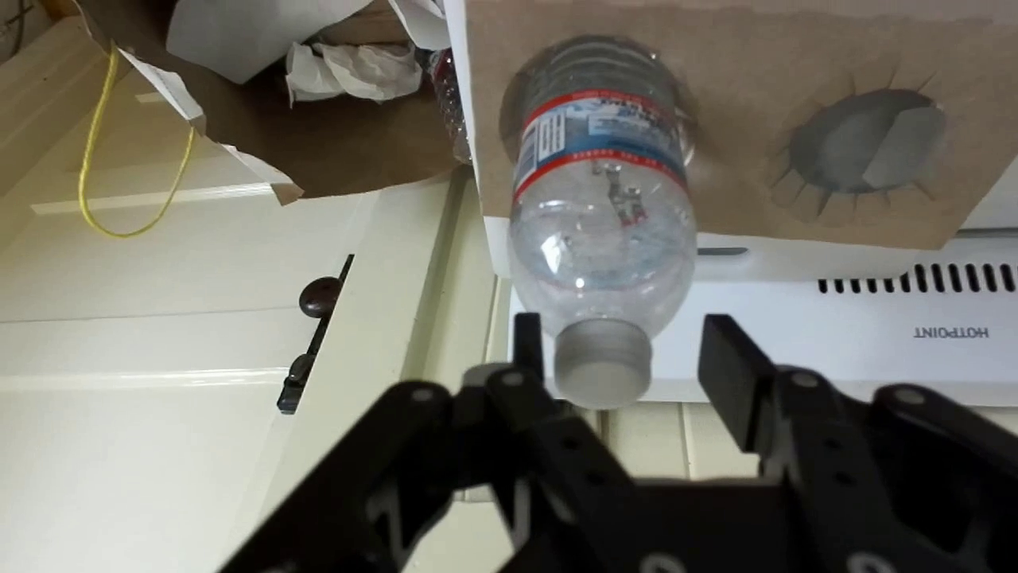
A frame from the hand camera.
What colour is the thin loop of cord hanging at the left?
The cord is yellow.
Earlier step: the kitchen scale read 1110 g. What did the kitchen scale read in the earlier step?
1110 g
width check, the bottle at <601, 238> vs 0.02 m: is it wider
Yes.
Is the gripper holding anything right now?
Nothing clearly; its fingers look open.
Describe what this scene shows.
A clear plastic bottle sticks out of a round hole in a piece of cardboard, with an empty hole beside it. Behind are pale cabinet doors and a white appliance panel marked HOTPOINT, which appears upside down. An open brown bag with crumpled paper is at the upper left, and dark gripper fingers reach in from the bottom.
